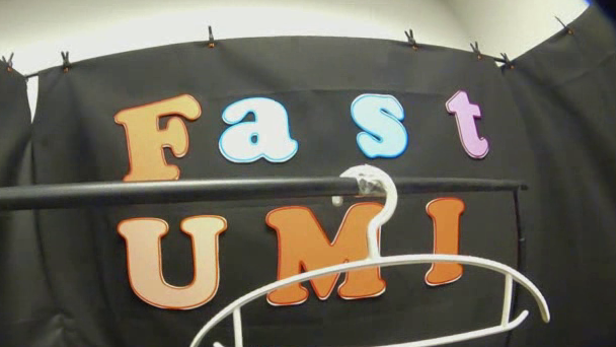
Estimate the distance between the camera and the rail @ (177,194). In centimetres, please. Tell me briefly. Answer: 22.5 centimeters, roughly.
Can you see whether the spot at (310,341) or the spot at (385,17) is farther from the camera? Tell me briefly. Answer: The farther one is the spot at (385,17).
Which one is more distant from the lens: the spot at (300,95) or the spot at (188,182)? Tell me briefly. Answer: The spot at (300,95) is further.
